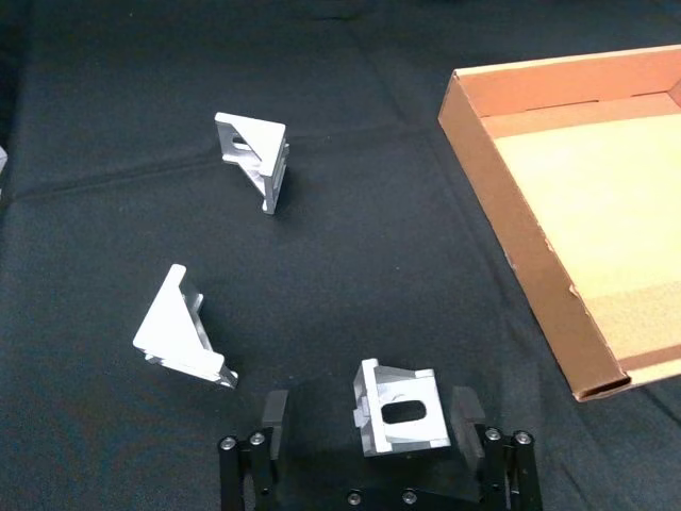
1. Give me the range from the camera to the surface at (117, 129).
26.8cm
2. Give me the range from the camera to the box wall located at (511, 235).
23.6cm
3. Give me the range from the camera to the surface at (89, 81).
28.7cm
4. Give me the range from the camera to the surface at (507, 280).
23.7cm
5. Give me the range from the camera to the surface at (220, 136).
24.4cm
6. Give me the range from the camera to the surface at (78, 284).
21.7cm
